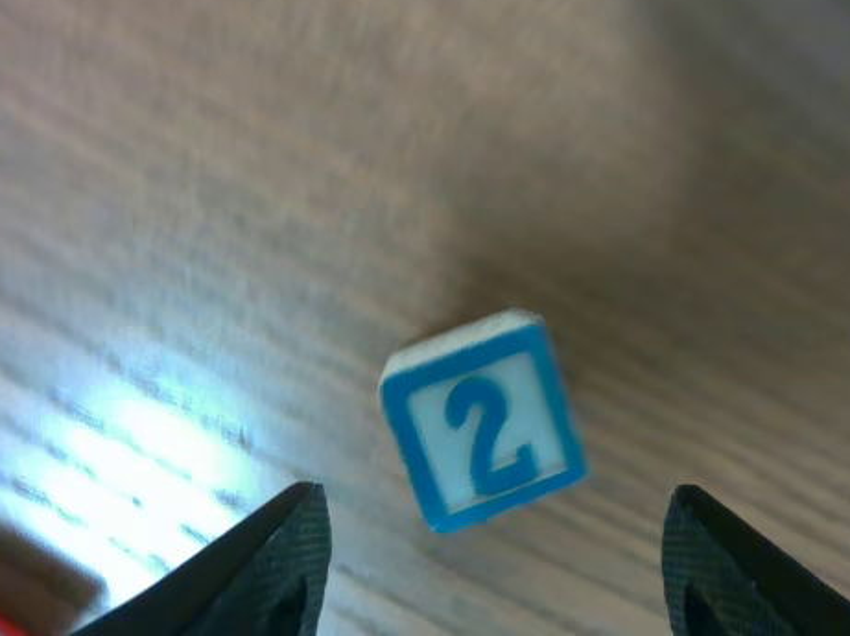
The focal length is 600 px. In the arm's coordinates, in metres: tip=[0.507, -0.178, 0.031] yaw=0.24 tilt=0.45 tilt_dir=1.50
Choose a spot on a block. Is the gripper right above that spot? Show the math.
Block: at (472, 388)
Going straight down, the gripper lands at: (480, 502)
Offset right in the picture ≈ -0.003 m
Offset up in the picture ≈ 0.019 m
Picture right, in the arm's axes = (cos(yaw), sin(yaw)) = (cos(0.24), sin(0.24)) = (0.971, 0.238)
Picture up, in the arm's axes = (-sin(yaw), cos(yaw)) = (-0.238, 0.971)
Move = offset right * picture right + offset up * picture up = -0.003 * (0.971, 0.238) + 0.019 * (-0.238, 0.971) = (-0.007, 0.018) m
Goal = tip + move = (0.507, -0.178) + (-0.007, 0.018) = (0.500, -0.160) m
Distance to move = sqrt((-0.007)^2 + 0.018^2) = 0.019 m
Lined up (within 0.02 m)? 0.019 < 0.02, so yes
